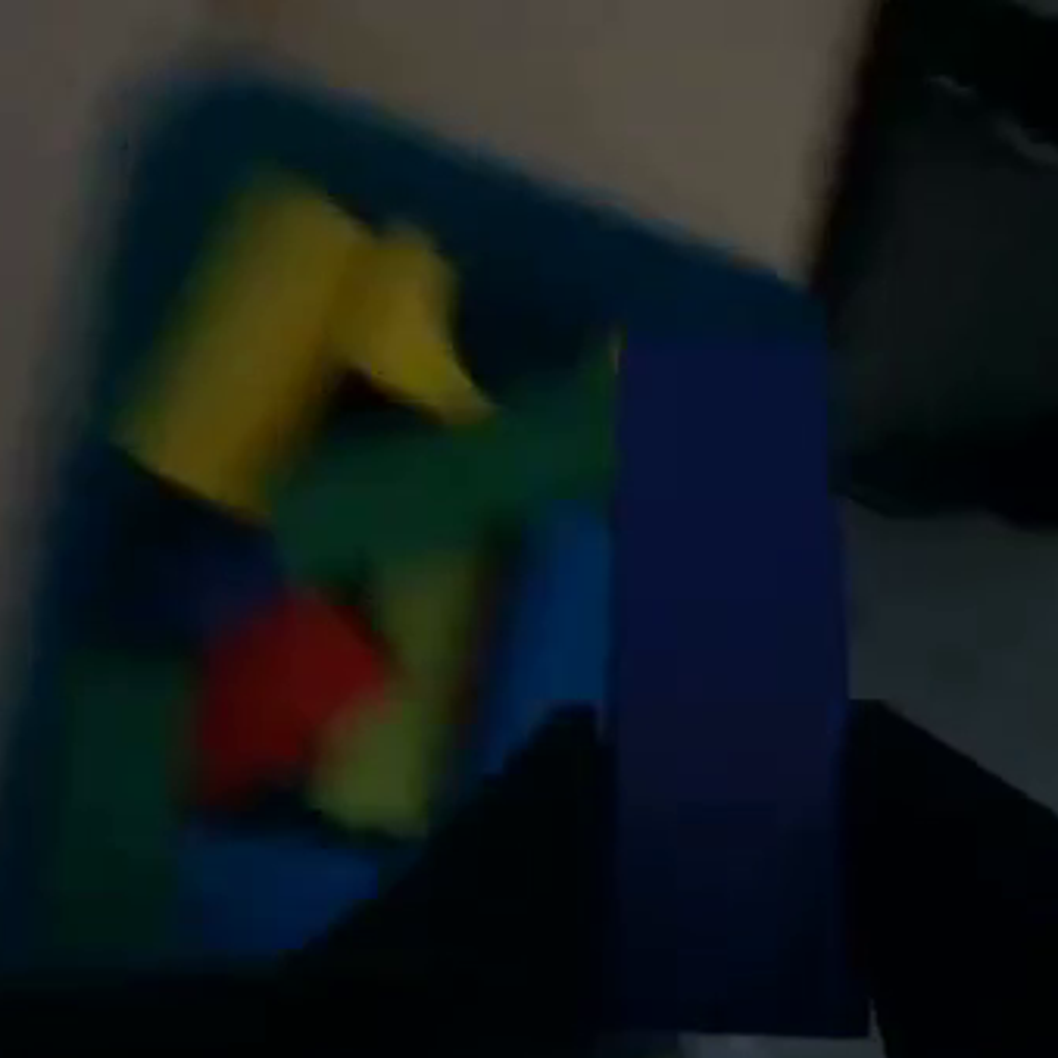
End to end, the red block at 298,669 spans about 4.4 cm.
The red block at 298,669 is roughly 2.8 cm across.
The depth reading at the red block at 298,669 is 19.6 cm.
